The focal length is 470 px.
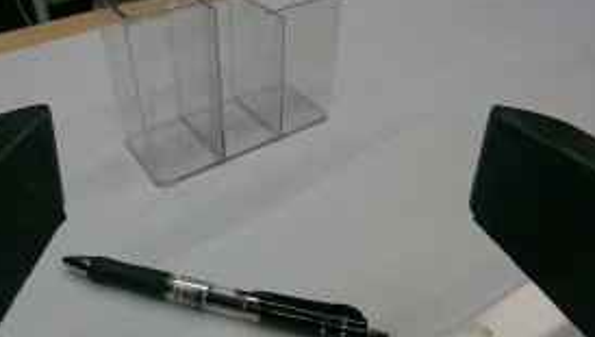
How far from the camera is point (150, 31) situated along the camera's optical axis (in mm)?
212

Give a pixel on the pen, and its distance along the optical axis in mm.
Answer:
[226,298], 204 mm

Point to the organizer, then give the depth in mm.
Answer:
(220, 59), 241 mm

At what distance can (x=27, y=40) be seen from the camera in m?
0.451

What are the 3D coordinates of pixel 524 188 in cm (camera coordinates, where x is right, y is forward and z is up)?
(3.5, 7.9, -0.3)

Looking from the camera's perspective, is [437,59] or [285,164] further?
[437,59]

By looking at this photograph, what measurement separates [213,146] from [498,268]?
0.523 feet

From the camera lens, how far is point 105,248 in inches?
9.12

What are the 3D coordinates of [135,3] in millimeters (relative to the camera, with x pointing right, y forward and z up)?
(-91, 252, 93)

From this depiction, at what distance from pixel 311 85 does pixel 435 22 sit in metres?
0.210

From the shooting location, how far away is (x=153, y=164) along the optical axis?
262mm

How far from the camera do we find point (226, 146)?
283mm

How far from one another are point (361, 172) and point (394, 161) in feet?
0.074

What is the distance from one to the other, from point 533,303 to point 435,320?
3.8 cm

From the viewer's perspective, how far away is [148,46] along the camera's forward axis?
215 mm

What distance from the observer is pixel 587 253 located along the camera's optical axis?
0.071 meters

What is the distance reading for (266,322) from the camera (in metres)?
0.203

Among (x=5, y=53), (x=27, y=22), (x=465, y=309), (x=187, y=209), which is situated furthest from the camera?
(x=27, y=22)

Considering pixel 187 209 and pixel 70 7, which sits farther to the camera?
pixel 70 7
